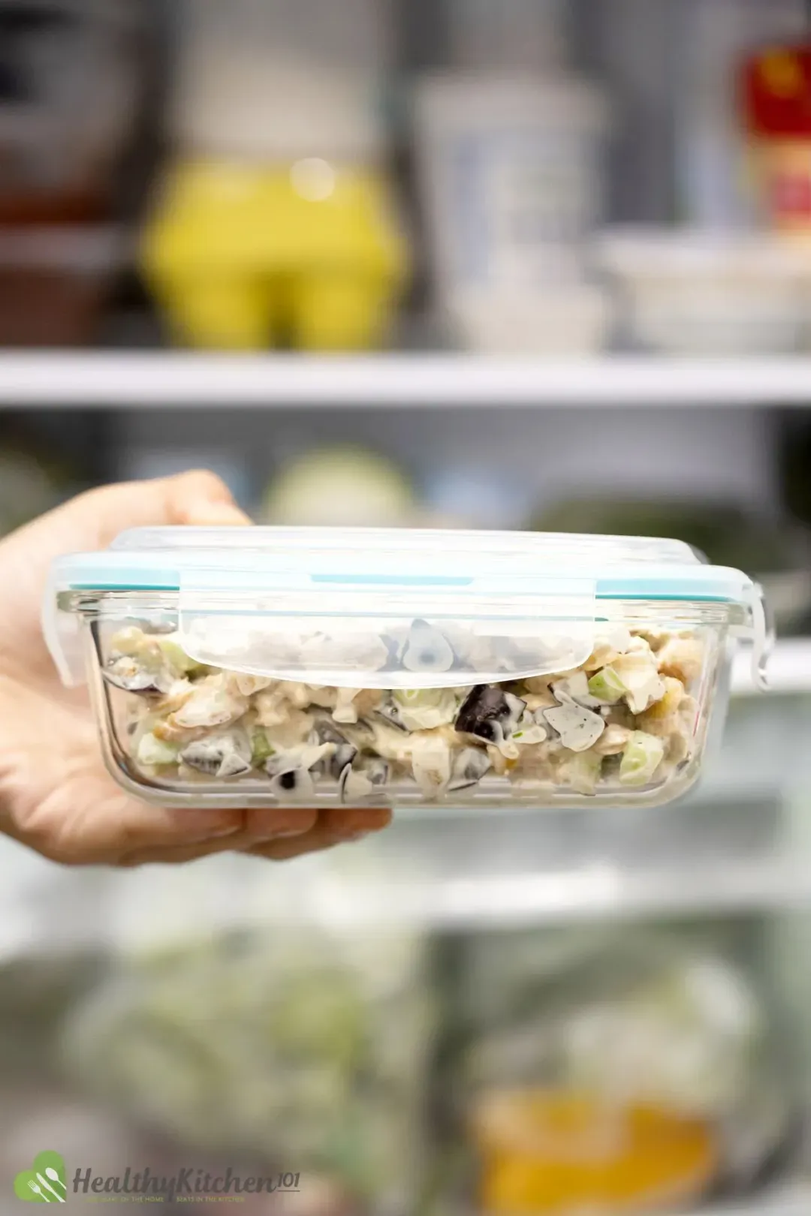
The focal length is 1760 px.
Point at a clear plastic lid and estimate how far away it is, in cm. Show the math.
Position in the image: (379, 601)
Edges: (49, 601), (759, 601)
Size in pixels = 759 - 49 = 710 px
Physical size ≈ 21.3 cm
Distance = focal length * physical size / size in pixels = 1760 * 21.3 / 710 = 52.8 cm
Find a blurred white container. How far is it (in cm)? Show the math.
Position in the image: (514, 207)
Edges: (496, 76), (530, 350)
Size in pixels = sqrt((530 - 496)^2 + (350 - 76)^2) = 276 px
Physical size ≈ 13.3 cm
Distance = focal length * physical size / size in pixels = 1760 * 13.3 / 276 = 84.8 cm
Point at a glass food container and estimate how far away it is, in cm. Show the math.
Position in the image: (399, 664)
Edges: (54, 654), (764, 669)
Size in pixels = sqrt((764 - 54)^2 + (669 - 654)^2) = 710 px
Physical size ≈ 21.4 cm
Distance = focal length * physical size / size in pixels = 1760 * 21.4 / 710 = 53.0 cm
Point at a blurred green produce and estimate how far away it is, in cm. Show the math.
Position in the image: (341, 492)
Edges: (266, 492), (412, 490)
Size in pixels = sqrt((412 - 266)^2 + (492 - 490)^2) = 146 px
Physical size ≈ 7.2 cm
Distance = focal length * physical size / size in pixels = 1760 * 7.2 / 146 = 86.8 cm
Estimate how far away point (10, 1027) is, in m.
0.86
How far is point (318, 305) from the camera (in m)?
0.83
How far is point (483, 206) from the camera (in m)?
0.84
